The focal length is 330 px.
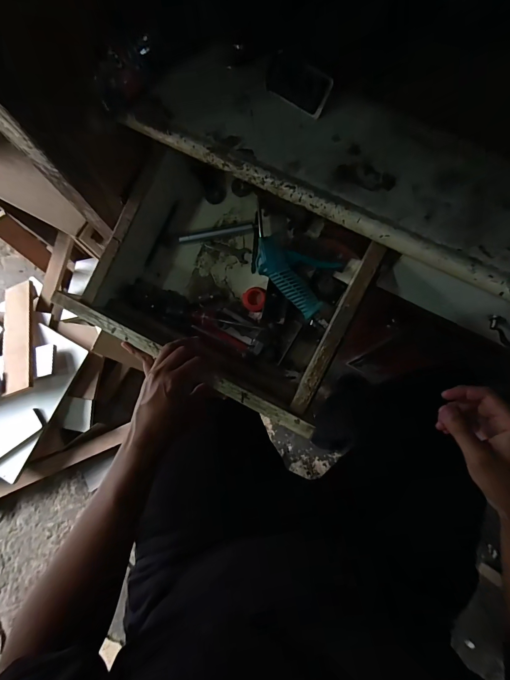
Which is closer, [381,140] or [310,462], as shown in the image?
[381,140]

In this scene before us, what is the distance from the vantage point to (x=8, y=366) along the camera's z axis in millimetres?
1051

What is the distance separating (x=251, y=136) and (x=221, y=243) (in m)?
0.173

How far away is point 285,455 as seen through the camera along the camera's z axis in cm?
109.9

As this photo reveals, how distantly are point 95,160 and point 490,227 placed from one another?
0.486 meters

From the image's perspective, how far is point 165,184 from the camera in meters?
0.520

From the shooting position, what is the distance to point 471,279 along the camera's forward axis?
36.1 cm

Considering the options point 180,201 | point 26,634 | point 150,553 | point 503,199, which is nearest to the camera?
point 26,634

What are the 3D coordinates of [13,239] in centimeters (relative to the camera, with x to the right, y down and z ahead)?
(-75.8, -31.6, 103.7)

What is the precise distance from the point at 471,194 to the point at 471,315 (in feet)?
0.540

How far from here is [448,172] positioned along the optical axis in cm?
36.7

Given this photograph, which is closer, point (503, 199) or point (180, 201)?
point (503, 199)

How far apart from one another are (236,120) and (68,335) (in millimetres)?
963

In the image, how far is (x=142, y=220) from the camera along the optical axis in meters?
0.521

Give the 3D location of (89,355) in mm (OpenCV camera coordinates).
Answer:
(-545, 50, 1088)

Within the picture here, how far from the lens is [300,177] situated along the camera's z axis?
376 millimetres

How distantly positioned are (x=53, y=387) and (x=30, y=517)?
0.475 m

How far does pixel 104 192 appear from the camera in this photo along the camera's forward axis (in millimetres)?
482

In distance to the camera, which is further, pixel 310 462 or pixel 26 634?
pixel 310 462

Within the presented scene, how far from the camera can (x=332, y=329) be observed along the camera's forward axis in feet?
1.388

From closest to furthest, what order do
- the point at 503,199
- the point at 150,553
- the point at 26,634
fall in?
the point at 26,634 < the point at 503,199 < the point at 150,553

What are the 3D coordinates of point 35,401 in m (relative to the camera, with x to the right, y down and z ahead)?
(-0.703, 0.198, 1.057)

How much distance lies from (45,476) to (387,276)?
1.236 m
